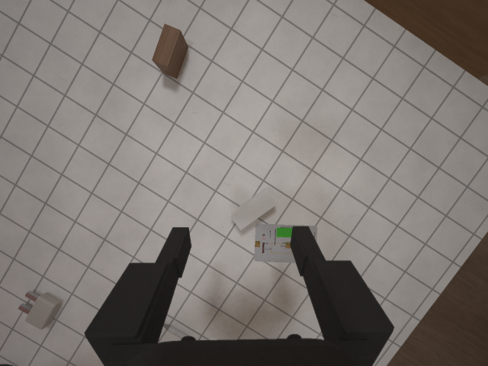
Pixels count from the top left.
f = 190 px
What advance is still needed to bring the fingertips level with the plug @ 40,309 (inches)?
Roughly 2.5in.

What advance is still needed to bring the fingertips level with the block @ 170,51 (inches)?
Roughly 6.4in.

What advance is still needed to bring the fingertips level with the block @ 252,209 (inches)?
Roughly 3.9in.

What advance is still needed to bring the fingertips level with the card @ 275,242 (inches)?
Roughly 4.0in.

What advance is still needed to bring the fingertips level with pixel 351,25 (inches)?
Roughly 8.1in.

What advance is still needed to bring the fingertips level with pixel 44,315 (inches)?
Roughly 2.4in.

